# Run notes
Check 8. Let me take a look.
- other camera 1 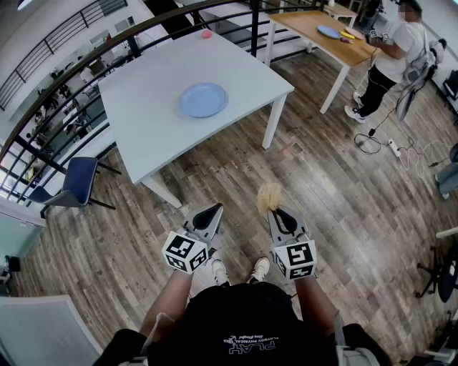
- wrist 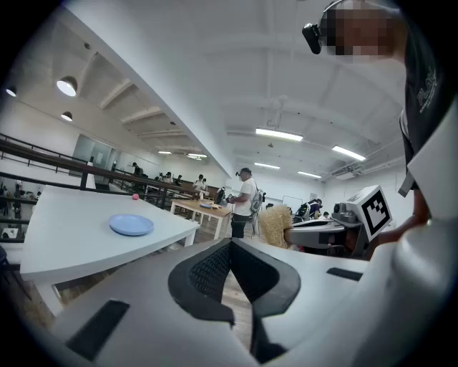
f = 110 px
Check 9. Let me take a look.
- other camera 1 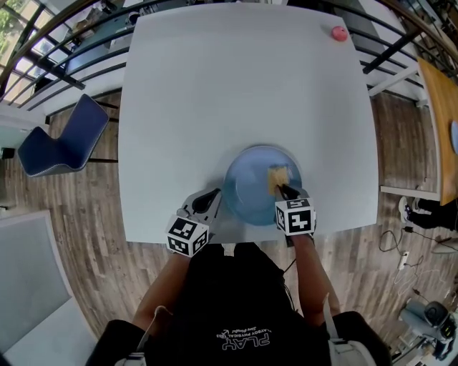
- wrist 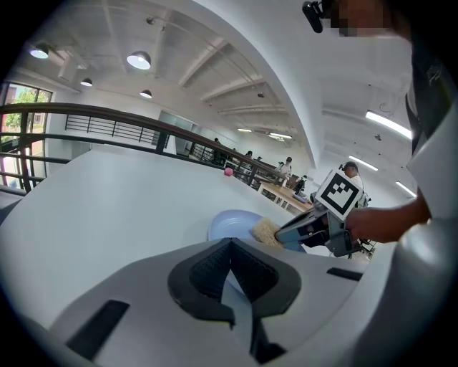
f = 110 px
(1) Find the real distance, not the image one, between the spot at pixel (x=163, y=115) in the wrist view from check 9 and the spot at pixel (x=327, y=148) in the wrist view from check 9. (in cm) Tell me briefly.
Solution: They're about 788 cm apart.
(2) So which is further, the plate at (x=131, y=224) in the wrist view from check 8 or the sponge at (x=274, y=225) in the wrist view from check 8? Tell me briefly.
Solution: The more distant is the plate.
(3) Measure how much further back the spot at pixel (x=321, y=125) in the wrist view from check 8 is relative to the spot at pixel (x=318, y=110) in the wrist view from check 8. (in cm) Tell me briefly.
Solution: Approximately 43 cm.
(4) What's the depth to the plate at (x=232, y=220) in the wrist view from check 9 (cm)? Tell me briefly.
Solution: Its depth is about 29 cm.
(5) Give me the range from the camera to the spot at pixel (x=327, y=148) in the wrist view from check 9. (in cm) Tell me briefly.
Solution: The spot at pixel (x=327, y=148) in the wrist view from check 9 sits about 379 cm away.
